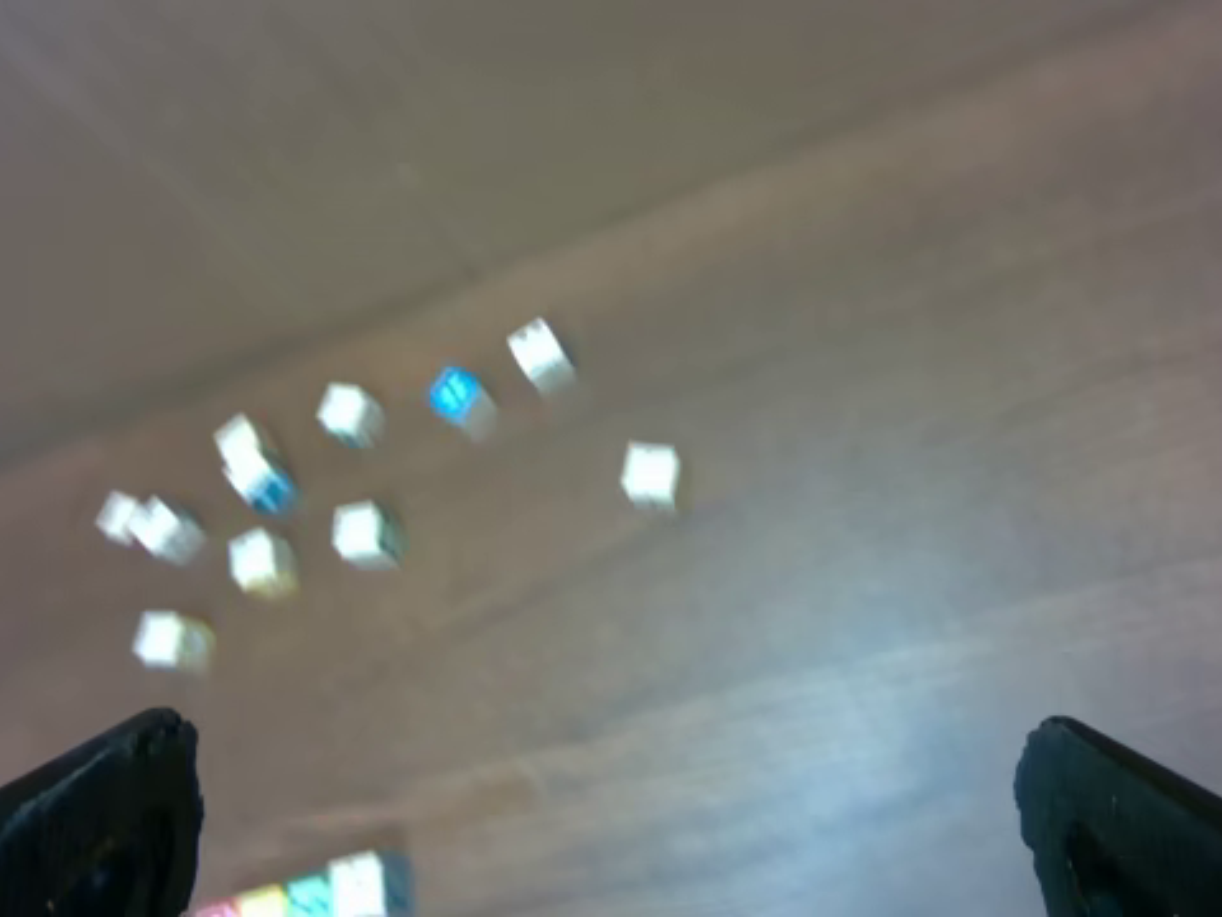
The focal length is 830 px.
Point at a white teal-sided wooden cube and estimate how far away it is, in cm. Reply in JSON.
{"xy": [347, 411], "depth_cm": 60.6}
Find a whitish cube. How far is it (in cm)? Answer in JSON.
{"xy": [171, 638], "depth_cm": 57.0}
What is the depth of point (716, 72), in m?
0.54
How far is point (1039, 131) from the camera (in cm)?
55.8
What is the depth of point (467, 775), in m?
0.50
